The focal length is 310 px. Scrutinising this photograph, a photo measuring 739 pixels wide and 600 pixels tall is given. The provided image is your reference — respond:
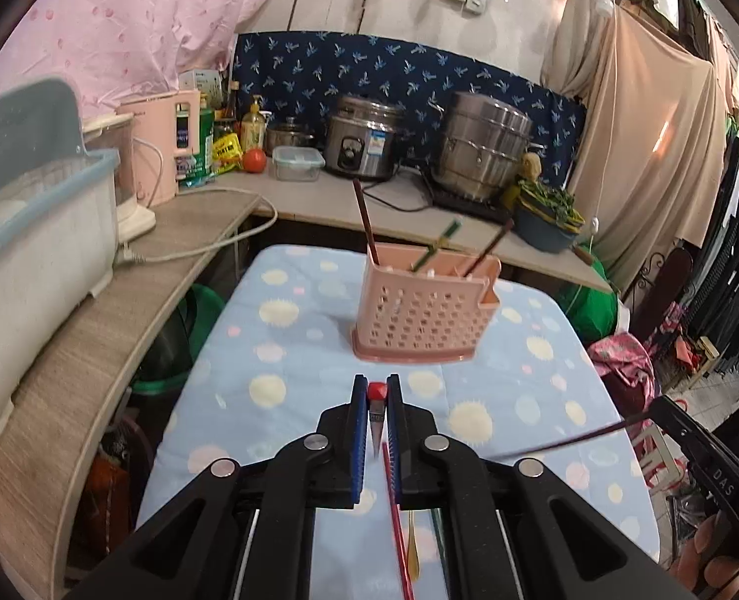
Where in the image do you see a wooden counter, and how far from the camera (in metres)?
(128,300), 0.312 metres

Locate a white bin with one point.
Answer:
(39, 240)

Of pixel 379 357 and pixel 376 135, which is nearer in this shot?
pixel 379 357

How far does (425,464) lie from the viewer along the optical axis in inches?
2.78

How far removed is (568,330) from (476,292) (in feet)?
1.23

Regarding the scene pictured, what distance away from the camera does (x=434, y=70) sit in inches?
34.50

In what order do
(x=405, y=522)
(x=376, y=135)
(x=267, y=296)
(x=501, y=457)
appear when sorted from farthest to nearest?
(x=376, y=135) > (x=267, y=296) > (x=501, y=457) > (x=405, y=522)

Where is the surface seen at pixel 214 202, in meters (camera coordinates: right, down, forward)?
(-0.334, -0.211, 0.570)

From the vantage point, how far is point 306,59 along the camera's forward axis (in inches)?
33.94

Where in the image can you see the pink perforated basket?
(420, 309)

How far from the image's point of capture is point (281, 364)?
1.245 feet

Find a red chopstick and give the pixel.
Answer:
[377,391]

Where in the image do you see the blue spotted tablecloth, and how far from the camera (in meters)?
(297, 349), 0.403 meters

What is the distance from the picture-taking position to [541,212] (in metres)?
0.75

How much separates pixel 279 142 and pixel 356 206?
476 millimetres

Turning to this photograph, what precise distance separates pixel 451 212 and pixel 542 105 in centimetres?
70.5

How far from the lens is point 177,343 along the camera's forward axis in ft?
1.84

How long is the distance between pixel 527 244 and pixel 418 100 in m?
0.67

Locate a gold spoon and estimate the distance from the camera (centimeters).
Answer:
(413, 547), 22.3 centimeters

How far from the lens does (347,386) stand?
1.219ft

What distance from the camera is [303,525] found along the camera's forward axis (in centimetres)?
4.6

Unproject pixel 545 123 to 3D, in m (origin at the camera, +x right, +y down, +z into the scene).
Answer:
(0.710, -0.721, 0.932)
